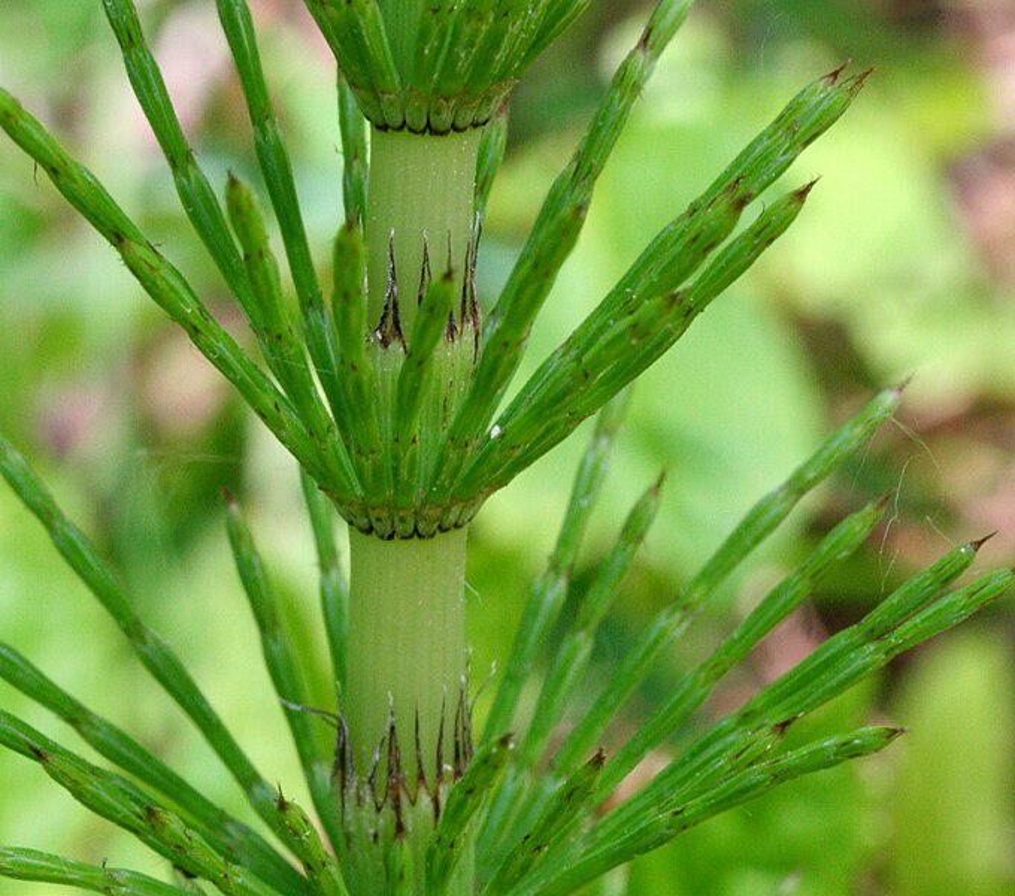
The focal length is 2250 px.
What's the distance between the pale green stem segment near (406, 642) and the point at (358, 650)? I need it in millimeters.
5 millimeters
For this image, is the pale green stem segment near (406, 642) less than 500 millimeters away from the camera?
Yes
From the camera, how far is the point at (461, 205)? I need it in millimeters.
203 millimeters
